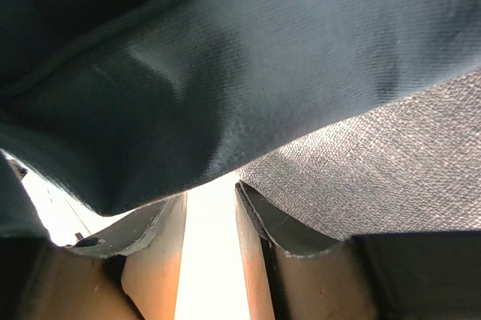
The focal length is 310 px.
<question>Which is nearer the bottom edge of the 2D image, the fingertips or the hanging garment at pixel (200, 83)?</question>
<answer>the fingertips</answer>
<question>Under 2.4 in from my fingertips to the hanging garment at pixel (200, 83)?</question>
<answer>nope</answer>
